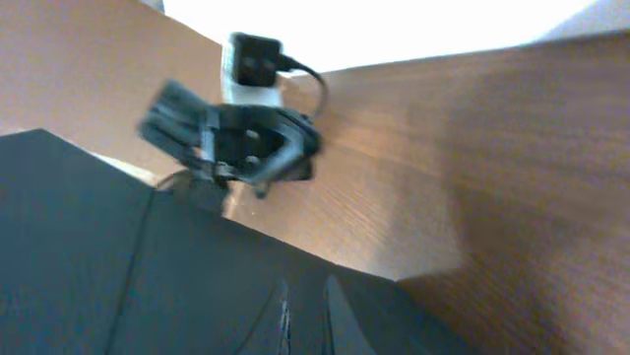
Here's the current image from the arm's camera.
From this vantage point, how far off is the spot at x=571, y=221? 22.6 centimetres
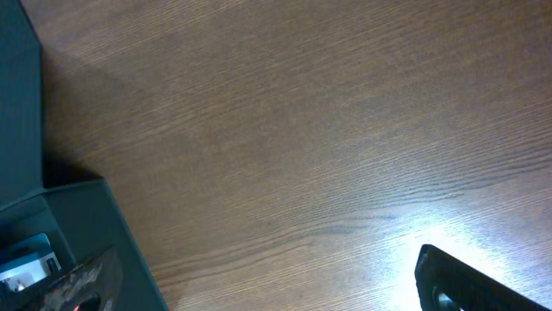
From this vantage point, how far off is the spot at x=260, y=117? 31.3 centimetres
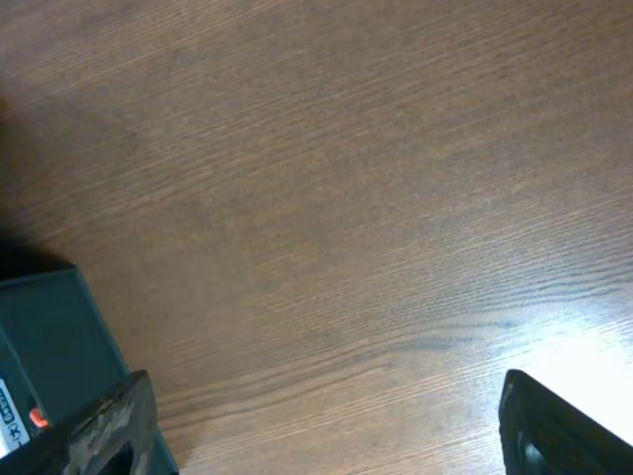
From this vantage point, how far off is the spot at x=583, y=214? 29.8 centimetres
